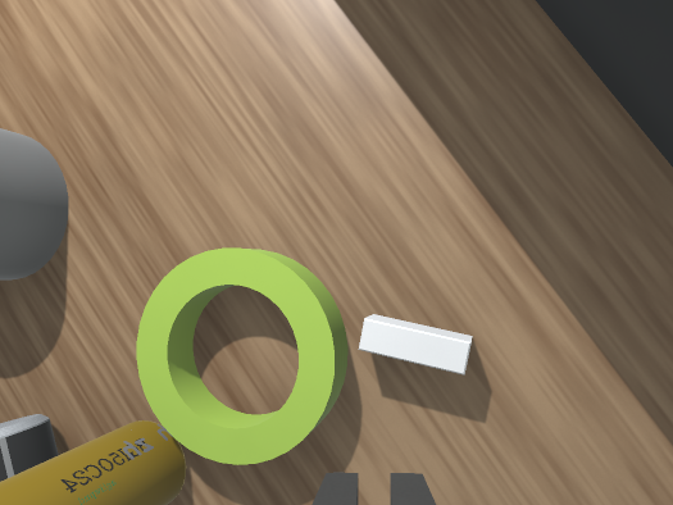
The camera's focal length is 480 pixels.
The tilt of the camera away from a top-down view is 17°.
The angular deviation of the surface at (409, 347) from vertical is 90°.
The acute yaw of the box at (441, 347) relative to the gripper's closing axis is 11°.
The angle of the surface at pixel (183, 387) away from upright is 1°.
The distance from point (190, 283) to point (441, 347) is 136 mm.
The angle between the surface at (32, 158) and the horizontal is 90°.
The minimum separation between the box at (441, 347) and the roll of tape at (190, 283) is 12 mm.
